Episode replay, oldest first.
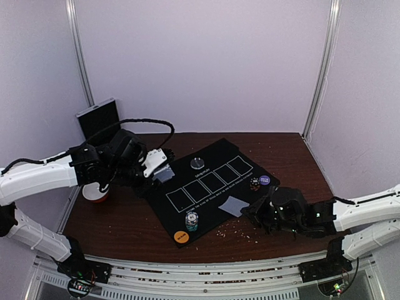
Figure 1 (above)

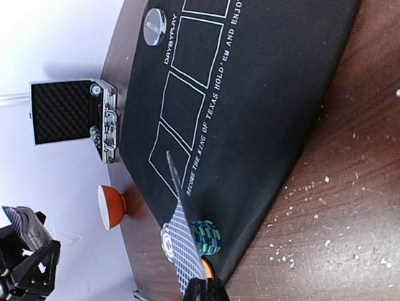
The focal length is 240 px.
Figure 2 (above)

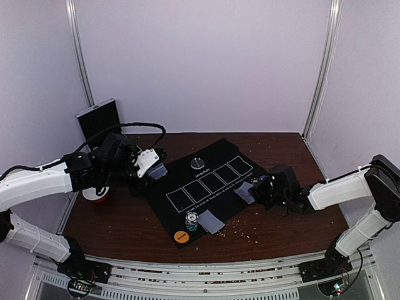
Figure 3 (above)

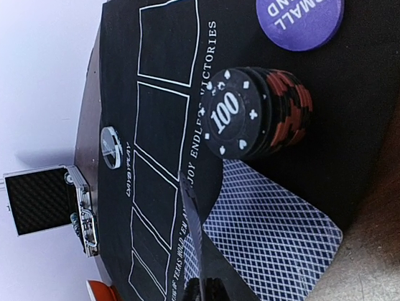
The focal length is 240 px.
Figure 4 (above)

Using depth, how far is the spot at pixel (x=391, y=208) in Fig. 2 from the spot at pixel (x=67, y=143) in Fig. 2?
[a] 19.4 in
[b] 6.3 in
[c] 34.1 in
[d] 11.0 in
c
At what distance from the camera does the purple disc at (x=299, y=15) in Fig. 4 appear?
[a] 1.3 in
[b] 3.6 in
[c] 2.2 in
b
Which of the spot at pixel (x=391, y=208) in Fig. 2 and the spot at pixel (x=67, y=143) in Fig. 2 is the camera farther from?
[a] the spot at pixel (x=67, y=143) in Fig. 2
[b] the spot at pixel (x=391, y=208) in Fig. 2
a
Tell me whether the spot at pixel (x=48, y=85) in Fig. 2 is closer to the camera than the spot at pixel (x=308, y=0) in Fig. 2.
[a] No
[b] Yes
a
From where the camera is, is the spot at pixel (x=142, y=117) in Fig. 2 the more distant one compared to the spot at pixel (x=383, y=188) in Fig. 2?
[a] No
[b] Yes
b
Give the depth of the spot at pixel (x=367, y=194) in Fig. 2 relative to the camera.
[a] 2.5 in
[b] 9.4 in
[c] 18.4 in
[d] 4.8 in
d
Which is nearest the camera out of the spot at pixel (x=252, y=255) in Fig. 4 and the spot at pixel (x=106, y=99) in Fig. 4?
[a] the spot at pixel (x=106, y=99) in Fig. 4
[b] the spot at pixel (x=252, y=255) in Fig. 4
b
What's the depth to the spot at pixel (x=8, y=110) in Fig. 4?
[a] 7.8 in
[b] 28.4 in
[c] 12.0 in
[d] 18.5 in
d
